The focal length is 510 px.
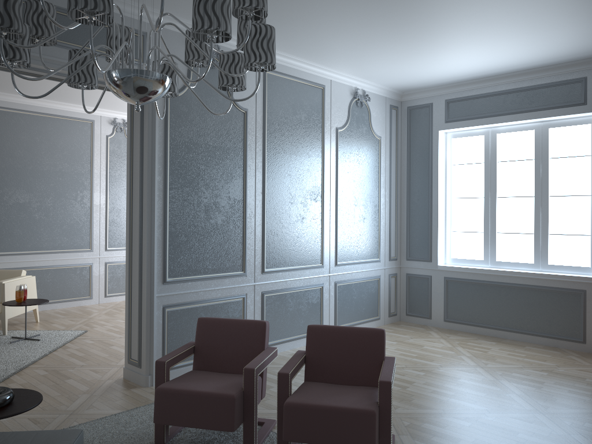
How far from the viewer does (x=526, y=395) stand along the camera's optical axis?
3.63 m

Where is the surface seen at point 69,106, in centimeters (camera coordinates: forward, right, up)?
(691, -306, 144)

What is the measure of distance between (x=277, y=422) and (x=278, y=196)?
2441 mm

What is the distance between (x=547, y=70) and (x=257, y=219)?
322 cm

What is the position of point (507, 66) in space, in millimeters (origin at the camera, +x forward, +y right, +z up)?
(5043, 2079, 1439)

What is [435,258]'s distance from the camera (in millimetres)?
5898

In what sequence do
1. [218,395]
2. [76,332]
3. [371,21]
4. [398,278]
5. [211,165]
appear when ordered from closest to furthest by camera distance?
[218,395], [371,21], [211,165], [76,332], [398,278]

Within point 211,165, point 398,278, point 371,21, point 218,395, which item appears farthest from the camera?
point 398,278

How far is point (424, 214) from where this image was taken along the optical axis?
6000 millimetres

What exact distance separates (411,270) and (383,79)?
2.24 m

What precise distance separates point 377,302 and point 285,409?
354 cm

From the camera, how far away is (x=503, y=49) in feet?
14.8

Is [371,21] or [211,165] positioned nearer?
[371,21]

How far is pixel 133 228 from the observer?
388cm

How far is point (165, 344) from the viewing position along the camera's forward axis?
3.84 m

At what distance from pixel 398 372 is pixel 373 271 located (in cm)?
176

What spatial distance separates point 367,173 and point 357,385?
128 inches

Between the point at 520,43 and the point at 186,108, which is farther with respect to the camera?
the point at 520,43

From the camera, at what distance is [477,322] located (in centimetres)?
554

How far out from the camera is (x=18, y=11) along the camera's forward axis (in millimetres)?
1502

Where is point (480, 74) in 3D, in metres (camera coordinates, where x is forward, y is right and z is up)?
(5.31, 1.91, 1.44)

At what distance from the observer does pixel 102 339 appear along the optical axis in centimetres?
519

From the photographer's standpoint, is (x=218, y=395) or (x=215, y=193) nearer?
(x=218, y=395)
